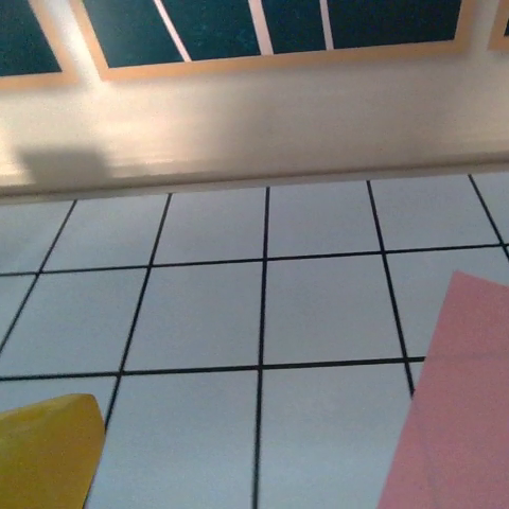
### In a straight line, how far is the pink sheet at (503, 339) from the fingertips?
24.6 cm.

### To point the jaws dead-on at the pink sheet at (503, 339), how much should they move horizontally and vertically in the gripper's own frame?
14.3 cm right, 10.8 cm down.

